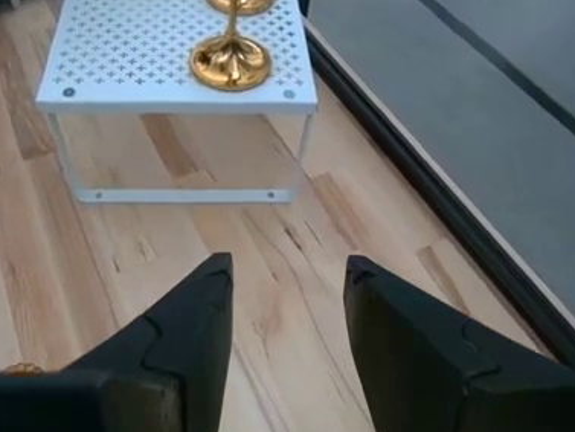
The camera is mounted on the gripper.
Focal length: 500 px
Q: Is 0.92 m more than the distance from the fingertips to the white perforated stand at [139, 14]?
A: yes
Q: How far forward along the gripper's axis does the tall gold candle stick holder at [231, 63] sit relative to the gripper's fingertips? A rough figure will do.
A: 0.31 m
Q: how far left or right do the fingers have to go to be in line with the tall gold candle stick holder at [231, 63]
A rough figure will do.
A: 0.02 m to the left
